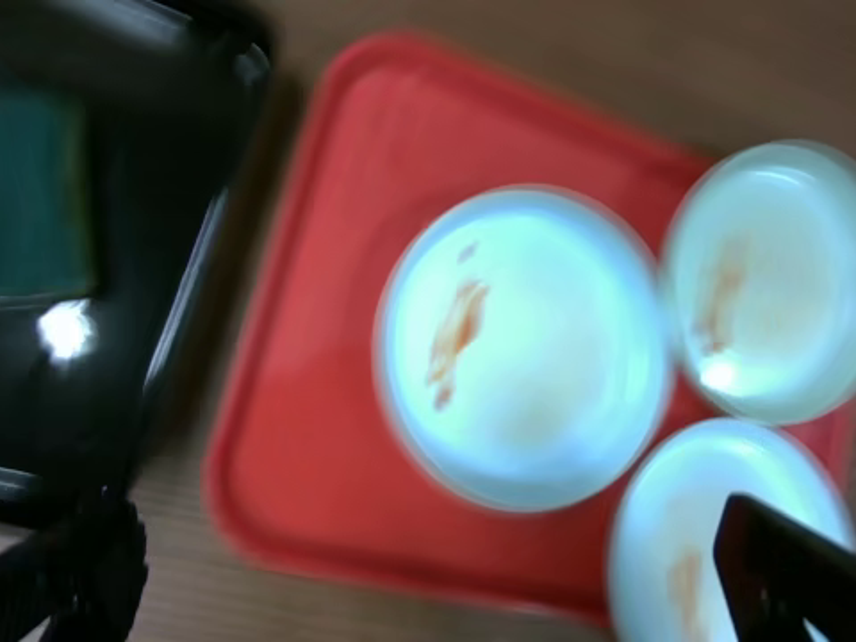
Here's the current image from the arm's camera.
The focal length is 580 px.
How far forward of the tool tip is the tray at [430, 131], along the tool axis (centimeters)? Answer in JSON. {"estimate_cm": 28.6}
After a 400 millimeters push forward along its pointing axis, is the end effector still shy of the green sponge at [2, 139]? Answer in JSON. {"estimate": false}
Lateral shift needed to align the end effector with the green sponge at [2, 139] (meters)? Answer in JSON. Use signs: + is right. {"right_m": -0.190}
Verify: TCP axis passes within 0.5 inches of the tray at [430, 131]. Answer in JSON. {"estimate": false}
